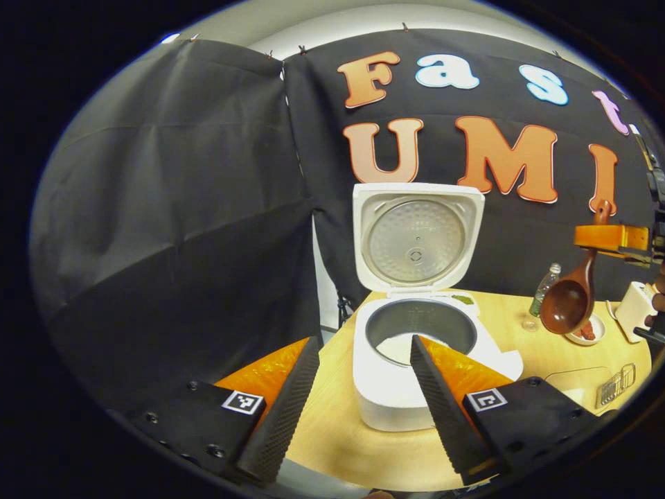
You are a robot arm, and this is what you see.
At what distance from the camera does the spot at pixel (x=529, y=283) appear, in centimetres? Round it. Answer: approximately 55 centimetres
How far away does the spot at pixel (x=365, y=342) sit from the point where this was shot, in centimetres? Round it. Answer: approximately 32 centimetres
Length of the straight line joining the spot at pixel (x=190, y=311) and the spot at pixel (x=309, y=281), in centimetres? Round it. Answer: approximately 69 centimetres
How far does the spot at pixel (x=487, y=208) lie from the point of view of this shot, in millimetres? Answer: approximately 584 millimetres
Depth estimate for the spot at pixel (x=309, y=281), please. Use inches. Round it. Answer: approximately 45 inches
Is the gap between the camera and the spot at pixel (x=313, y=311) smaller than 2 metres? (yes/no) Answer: yes
